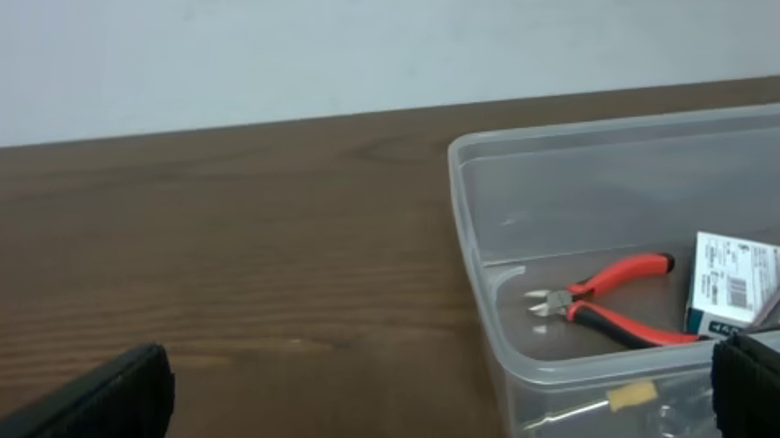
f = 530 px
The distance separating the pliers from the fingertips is twenty-five centimetres.
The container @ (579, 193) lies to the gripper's right.
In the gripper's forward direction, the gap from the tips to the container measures twenty-five centimetres.
